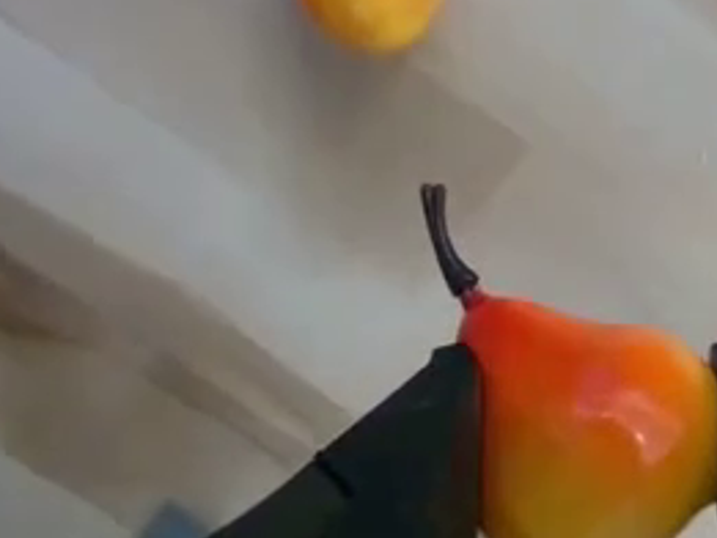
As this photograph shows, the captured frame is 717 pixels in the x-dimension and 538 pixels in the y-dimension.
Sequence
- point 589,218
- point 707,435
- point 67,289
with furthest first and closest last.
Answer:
point 67,289
point 589,218
point 707,435

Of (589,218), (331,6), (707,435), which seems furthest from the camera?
(589,218)

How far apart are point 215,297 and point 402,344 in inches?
1.73

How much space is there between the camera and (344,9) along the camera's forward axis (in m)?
0.171

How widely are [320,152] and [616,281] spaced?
7.3 cm

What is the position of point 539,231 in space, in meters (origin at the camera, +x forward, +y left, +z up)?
(0.200, -0.041, 0.008)

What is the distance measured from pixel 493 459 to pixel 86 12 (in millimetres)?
150

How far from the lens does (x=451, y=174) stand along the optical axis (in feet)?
0.655

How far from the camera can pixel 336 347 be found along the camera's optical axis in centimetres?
21.4

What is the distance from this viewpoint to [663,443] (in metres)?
0.089

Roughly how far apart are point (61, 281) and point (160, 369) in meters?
0.030

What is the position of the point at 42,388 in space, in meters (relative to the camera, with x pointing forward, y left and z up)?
(0.227, 0.072, -0.028)

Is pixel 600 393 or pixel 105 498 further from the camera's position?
pixel 105 498

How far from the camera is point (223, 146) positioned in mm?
206

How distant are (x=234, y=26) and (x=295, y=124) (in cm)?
2.4

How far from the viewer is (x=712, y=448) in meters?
0.091

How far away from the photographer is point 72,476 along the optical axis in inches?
9.10

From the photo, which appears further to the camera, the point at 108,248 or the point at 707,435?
the point at 108,248

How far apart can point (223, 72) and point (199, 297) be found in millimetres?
51

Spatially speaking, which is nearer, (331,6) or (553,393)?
(553,393)

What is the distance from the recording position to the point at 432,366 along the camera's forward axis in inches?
3.93

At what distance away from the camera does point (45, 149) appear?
21.2cm

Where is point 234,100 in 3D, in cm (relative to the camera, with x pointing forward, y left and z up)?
(20.3, 2.6, 3.7)
